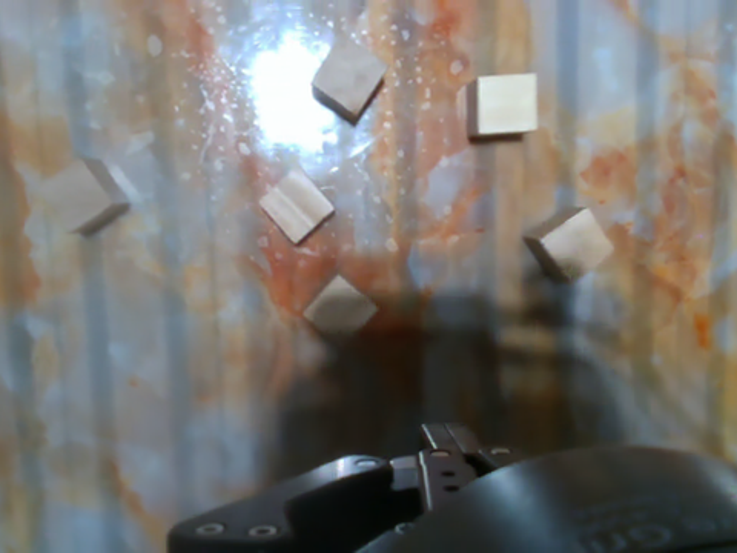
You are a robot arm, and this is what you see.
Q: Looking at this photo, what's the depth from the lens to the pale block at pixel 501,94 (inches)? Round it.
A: 14 inches
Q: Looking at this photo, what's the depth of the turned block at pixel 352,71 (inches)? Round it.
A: 14 inches
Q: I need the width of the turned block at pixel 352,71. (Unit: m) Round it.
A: 0.03 metres
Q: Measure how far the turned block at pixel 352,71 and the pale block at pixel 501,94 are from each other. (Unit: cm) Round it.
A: 8 centimetres
